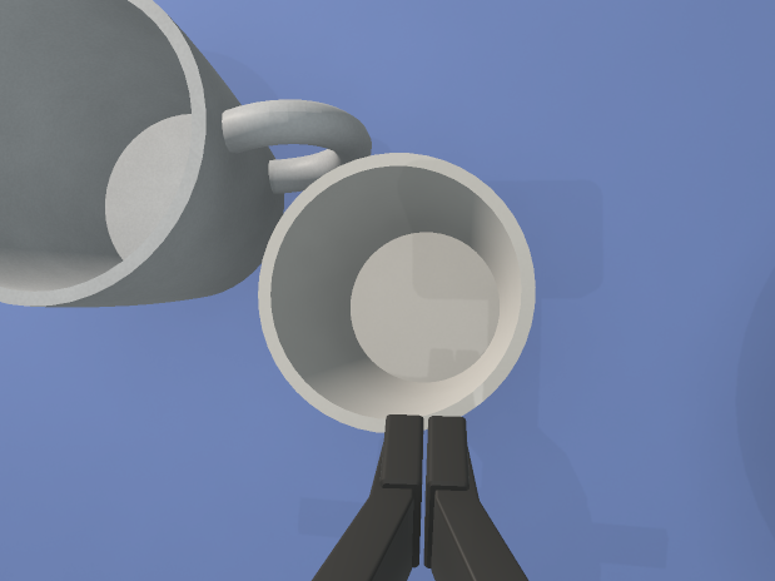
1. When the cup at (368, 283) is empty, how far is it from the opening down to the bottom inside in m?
about 0.05 m
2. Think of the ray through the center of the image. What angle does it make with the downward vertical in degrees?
about 12 degrees
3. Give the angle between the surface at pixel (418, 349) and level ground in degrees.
about 0 degrees
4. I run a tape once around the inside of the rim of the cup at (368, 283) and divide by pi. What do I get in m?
about 0.06 m
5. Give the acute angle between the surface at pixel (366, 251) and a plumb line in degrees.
about 9 degrees
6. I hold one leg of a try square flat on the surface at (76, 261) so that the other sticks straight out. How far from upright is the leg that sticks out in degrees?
about 83 degrees
